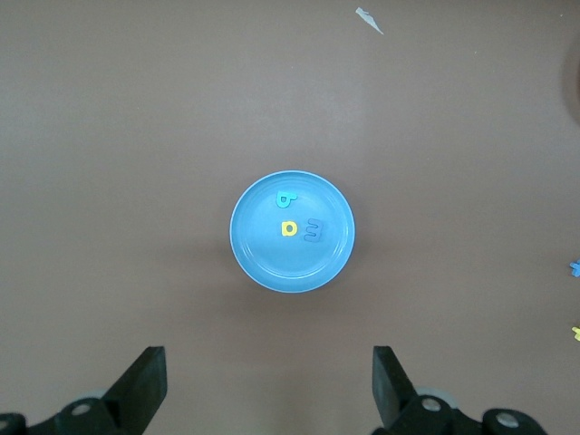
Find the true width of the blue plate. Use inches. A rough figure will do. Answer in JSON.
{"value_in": 8}
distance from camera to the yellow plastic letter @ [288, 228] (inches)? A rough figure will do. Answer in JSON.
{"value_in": 22}
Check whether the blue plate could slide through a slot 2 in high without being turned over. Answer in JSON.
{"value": true}
